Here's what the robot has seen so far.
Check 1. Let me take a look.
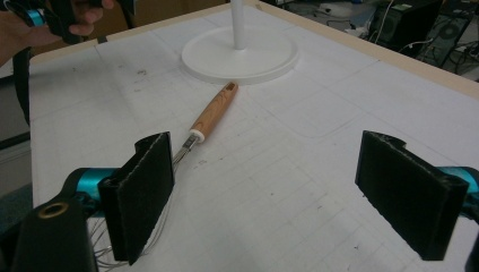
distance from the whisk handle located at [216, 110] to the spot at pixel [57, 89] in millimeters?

About 286 mm.

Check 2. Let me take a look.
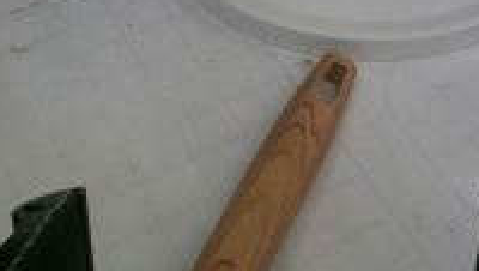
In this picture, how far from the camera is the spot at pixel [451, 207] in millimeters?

About 187 mm.

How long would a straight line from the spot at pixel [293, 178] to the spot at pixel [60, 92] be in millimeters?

About 115 mm.

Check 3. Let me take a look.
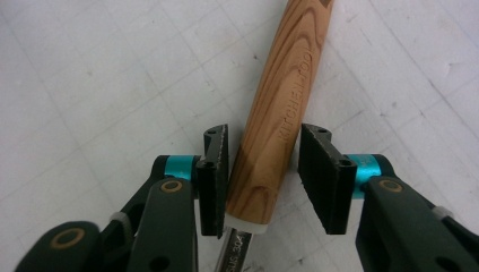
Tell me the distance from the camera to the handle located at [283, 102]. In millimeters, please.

About 89 mm.

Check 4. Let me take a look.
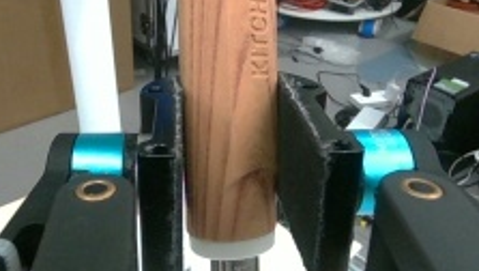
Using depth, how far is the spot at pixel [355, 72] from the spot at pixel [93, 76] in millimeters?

About 2269 mm.

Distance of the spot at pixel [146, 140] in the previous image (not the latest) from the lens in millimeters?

About 111 mm.

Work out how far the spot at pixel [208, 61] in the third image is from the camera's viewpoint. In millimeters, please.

About 112 mm.

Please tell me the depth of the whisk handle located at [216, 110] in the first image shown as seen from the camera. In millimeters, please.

About 300 mm.

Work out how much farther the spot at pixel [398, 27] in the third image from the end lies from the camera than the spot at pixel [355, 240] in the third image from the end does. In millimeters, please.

About 44 mm.

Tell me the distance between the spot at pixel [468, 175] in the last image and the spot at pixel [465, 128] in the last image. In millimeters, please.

About 173 mm.

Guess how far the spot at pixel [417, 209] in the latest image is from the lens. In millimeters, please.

About 67 mm.

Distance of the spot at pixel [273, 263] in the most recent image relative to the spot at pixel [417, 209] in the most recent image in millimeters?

About 466 mm.

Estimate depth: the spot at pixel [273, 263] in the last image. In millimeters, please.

About 516 mm.

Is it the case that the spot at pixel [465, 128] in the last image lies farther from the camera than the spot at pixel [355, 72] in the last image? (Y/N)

N.

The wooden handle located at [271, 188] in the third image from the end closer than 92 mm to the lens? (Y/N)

N.

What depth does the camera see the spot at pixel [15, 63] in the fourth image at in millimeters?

About 1634 mm.

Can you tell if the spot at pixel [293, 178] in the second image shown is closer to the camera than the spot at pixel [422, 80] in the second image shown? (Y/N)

Y.

